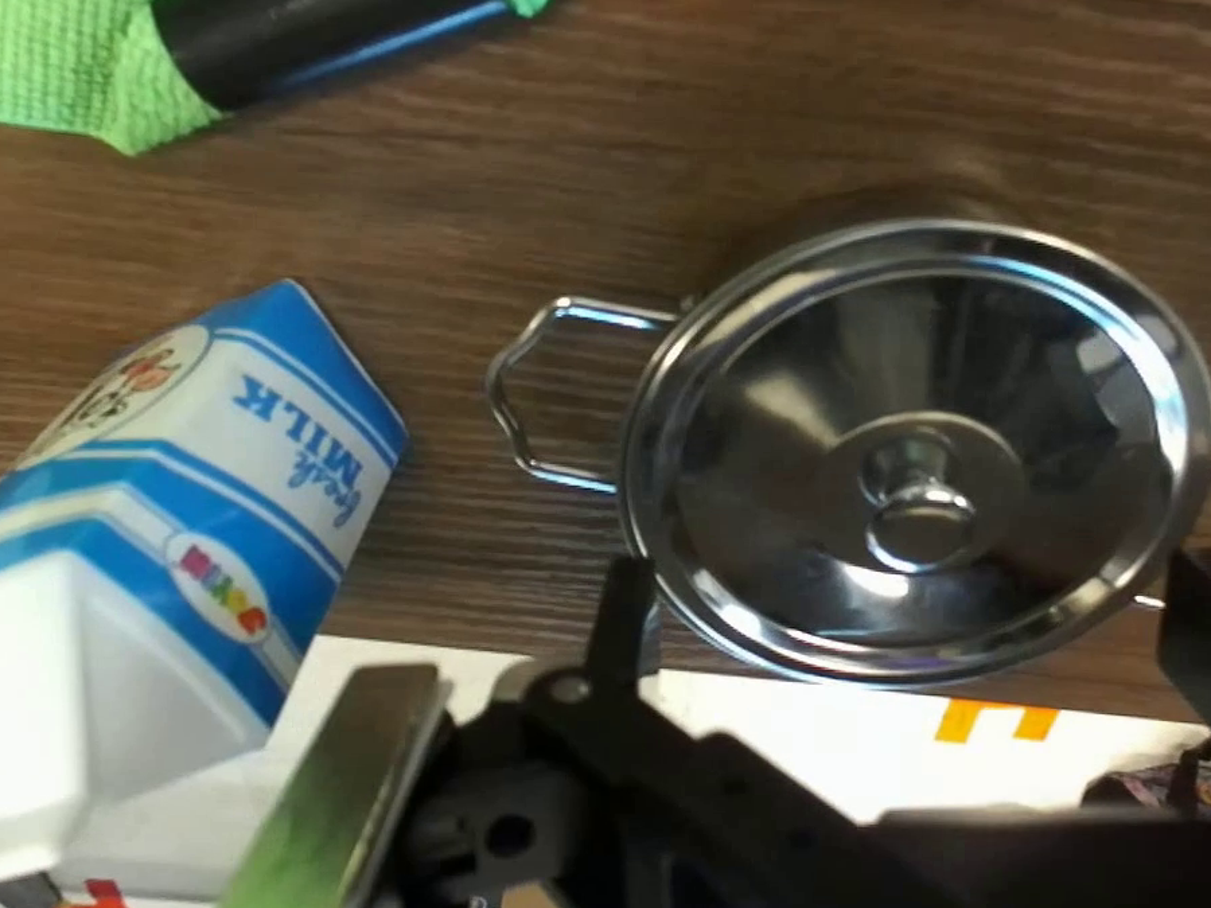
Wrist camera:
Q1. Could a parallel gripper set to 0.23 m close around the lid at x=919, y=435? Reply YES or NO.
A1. YES

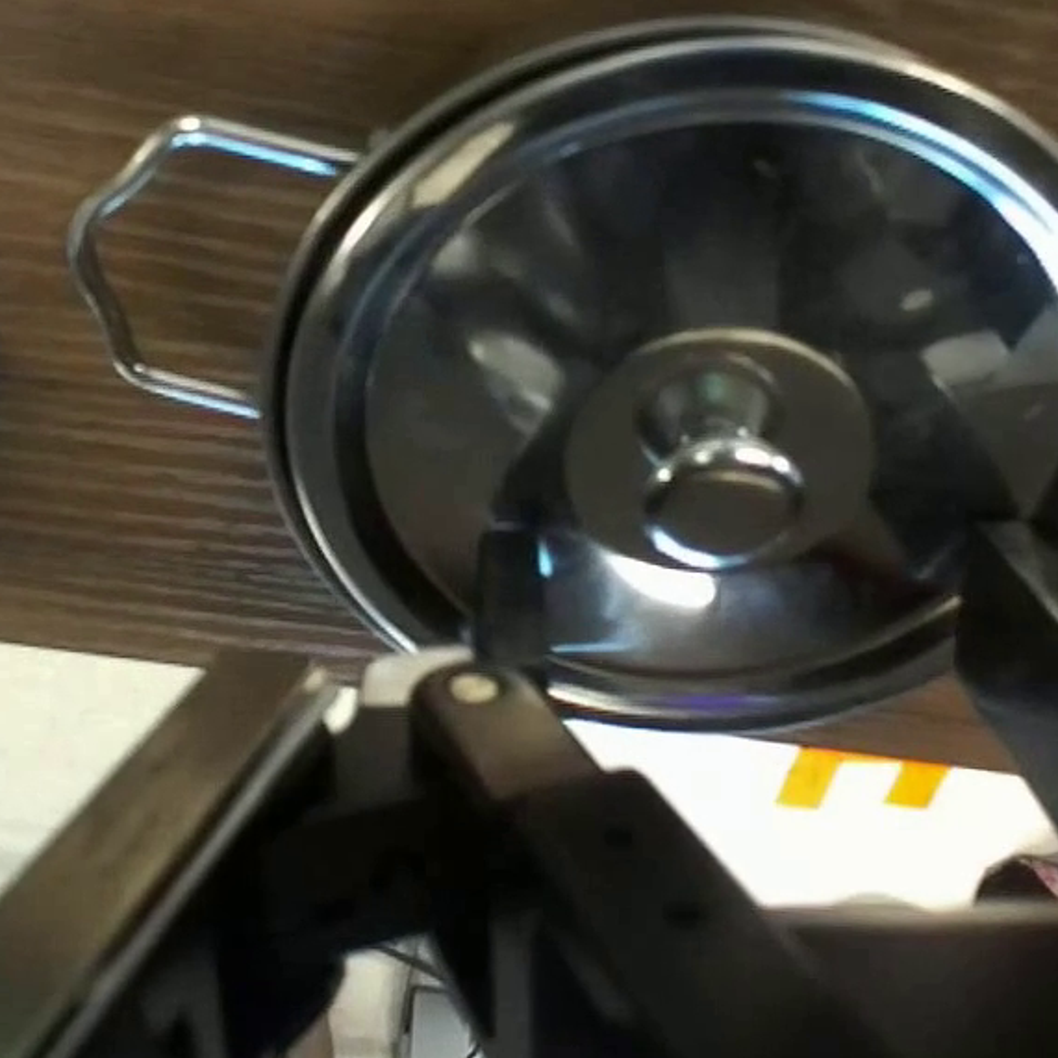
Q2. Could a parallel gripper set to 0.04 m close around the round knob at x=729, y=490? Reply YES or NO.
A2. YES

